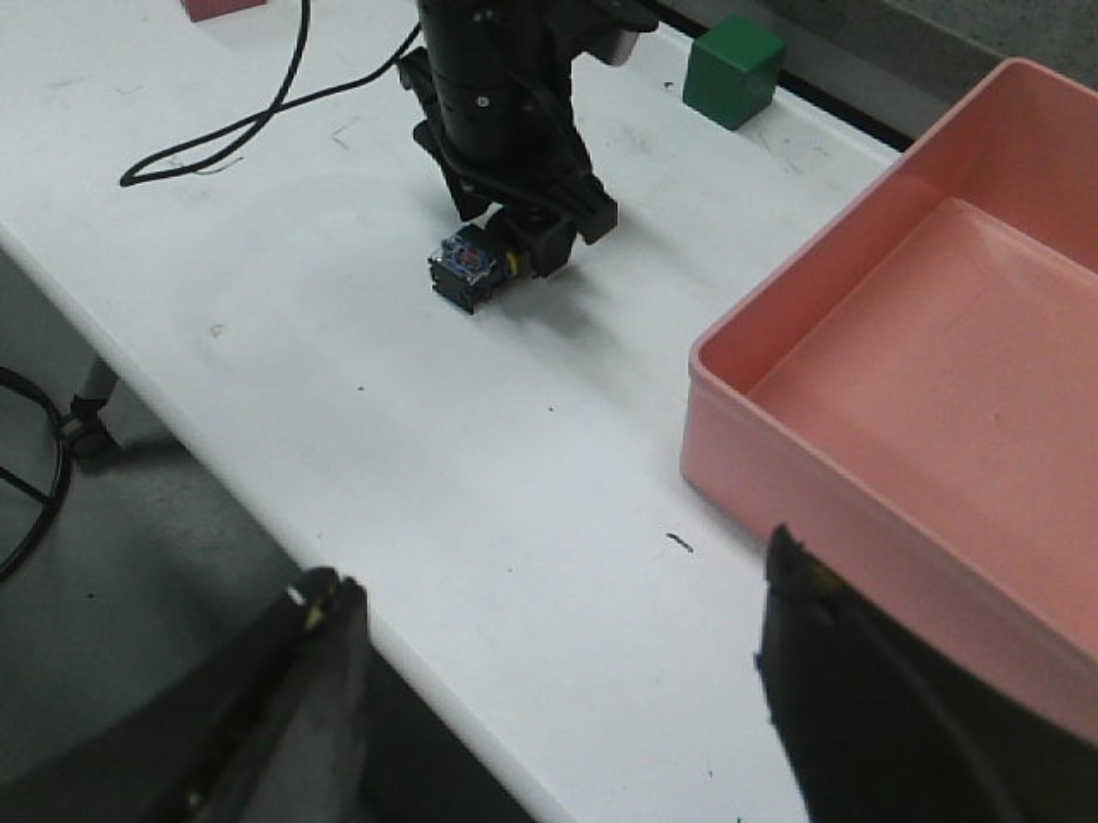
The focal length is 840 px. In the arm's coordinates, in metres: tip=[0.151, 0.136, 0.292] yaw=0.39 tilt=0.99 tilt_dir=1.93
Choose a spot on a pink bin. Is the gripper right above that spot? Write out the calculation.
Pink bin: pixel (894, 402)
Spot straight below the gripper: below the image
Offset right in the image ≈ 0.201 m
Offset up in the image ≈ 0.230 m
Image right, in the arm's axes = (cos(yaw), sin(yaw)) = (cos(0.39), sin(0.39)) = (0.925, 0.380)
Image up, in the arm's axes = (-sin(yaw), cos(yaw)) = (-0.380, 0.925)
Move = offset right × image right + offset up × image up = 0.201 × (0.925, 0.380) + 0.230 × (-0.380, 0.925) = (0.099, 0.289) m
Goal = tip + move = (0.151, 0.136) + (0.099, 0.289) = (0.250, 0.425) m
Distance to move = √(0.099² + 0.289²) = 0.305 m
Lined up (within 0.02 m)? 0.305 ≥ 0.02, so no
